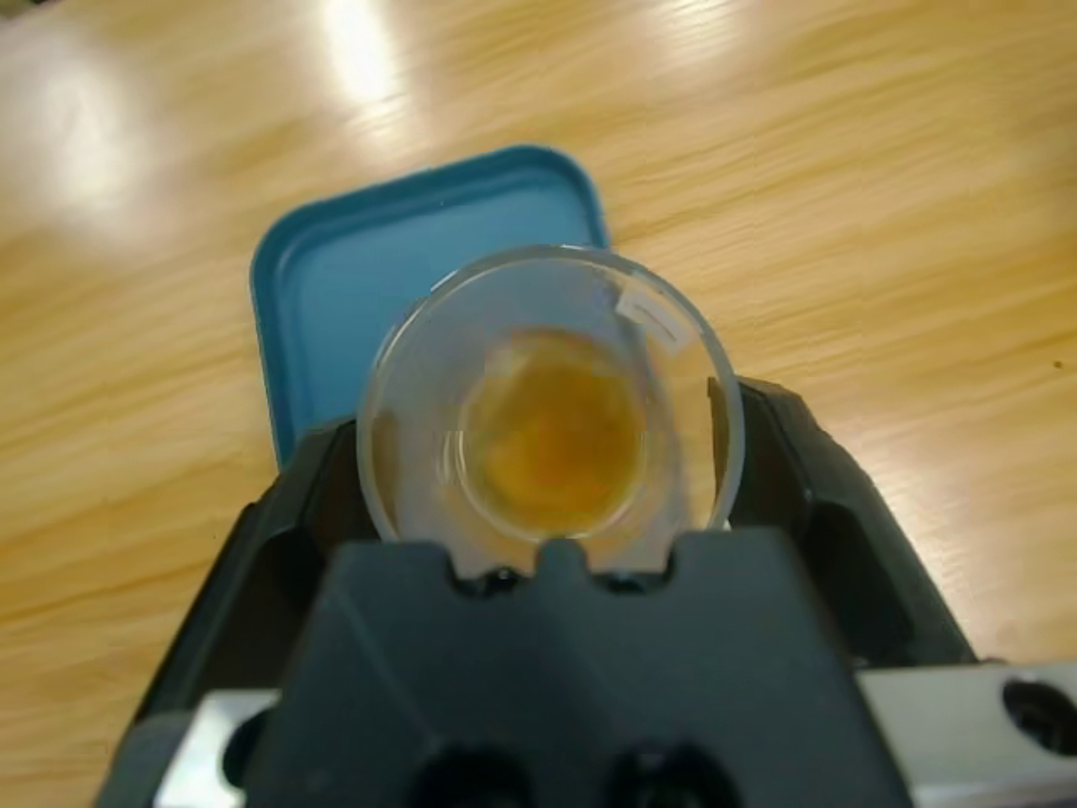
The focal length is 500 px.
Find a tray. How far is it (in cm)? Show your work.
Position in the image: (342, 268)
Edges: (261, 355), (561, 153)
Size in the image = sqrt((561 - 261)**2 + (355 - 153)**2) = 362 px
Actual size ~ 17.8 cm
Depth = focal length * actual size / size in the image = 500 * 17.8 / 362 = 24.6 cm
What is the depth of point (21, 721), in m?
0.257
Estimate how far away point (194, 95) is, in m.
0.280
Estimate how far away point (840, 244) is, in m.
0.227
